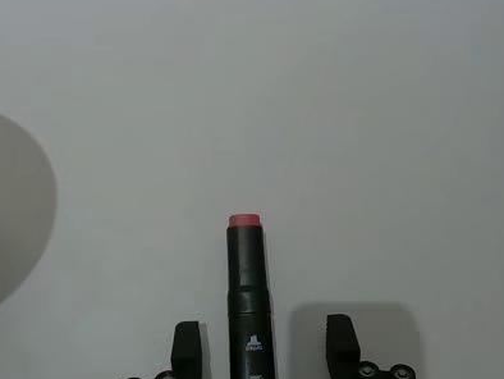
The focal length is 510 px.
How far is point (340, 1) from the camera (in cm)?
25.8
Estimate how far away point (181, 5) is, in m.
0.25
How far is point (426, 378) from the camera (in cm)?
20.3
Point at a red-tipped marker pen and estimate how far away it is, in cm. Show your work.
Pixel: (246, 272)
Endpoints: (229, 330), (273, 329)
Apparent size = sqrt((273 - 229)**2 + (330 - 329)**2) = 44 px
True size ~ 1.6 cm
Distance from the camera = focal length * true size / apparent size = 510 * 1.6 / 44 = 18.5 cm
